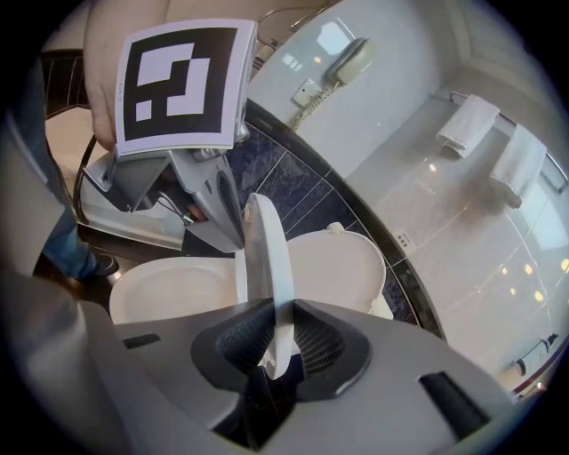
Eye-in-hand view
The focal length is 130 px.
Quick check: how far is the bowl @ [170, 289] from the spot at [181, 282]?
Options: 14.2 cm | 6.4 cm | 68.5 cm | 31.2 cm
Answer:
6.4 cm
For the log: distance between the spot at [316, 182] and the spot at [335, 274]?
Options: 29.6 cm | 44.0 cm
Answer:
44.0 cm
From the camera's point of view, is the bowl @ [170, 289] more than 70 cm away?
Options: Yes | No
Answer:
No
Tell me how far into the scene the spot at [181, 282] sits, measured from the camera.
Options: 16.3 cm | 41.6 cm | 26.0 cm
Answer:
41.6 cm
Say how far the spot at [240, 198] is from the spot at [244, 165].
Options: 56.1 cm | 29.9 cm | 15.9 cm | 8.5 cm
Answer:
15.9 cm
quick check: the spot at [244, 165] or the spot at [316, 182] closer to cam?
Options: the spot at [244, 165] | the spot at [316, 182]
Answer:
the spot at [244, 165]
